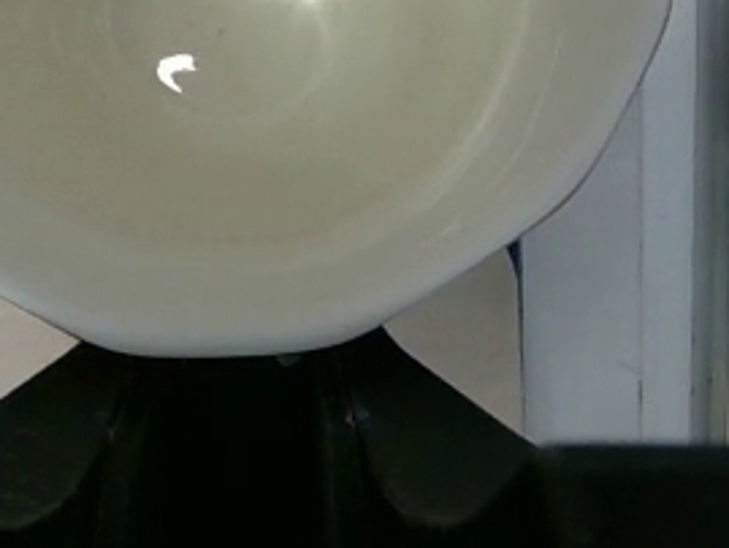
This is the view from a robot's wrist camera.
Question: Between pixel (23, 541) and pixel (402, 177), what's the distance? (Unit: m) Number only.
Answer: 0.068

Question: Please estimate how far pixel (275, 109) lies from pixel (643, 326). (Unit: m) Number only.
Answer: 0.136

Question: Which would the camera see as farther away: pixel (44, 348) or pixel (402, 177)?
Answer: pixel (44, 348)

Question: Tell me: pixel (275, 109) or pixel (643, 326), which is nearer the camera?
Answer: pixel (275, 109)

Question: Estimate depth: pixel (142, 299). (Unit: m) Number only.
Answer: 0.100

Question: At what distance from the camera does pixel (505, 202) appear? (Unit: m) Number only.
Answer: 0.102

